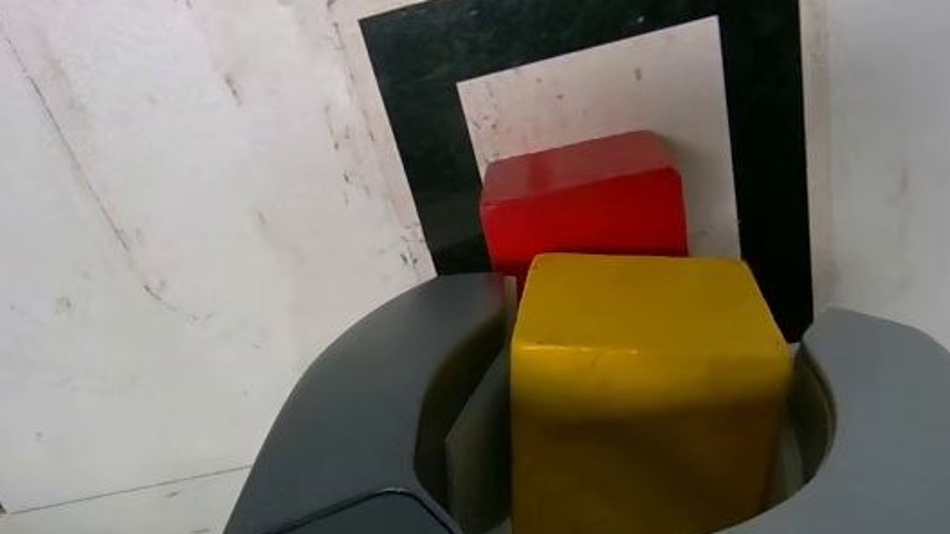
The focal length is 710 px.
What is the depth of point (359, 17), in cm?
15.8
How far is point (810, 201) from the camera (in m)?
0.177
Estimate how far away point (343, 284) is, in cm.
18.9
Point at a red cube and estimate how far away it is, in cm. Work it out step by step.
Position in the image: (588, 201)
Endpoints: (481, 223), (682, 189)
Apparent span = sqrt((682 - 481)^2 + (223 - 189)^2) = 204 px
Physical span ≈ 4.1 cm
Depth = focal length * physical span / apparent span = 710 * 4.1 / 204 = 14.3 cm
